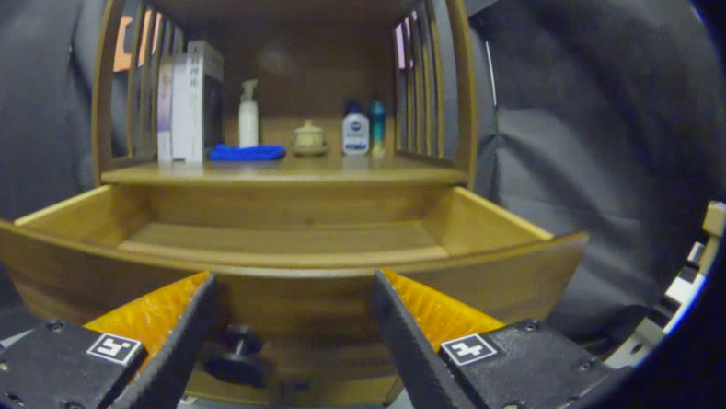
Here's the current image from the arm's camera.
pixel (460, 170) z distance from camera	0.42 m.
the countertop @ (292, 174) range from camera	0.40 m.
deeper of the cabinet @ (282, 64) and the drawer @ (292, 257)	The cabinet.
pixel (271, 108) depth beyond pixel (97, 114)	0.37 m.
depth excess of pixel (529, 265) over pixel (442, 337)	0.08 m.
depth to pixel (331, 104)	0.67 m.
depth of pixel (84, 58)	0.64 m.
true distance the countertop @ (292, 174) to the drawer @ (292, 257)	0.13 m.
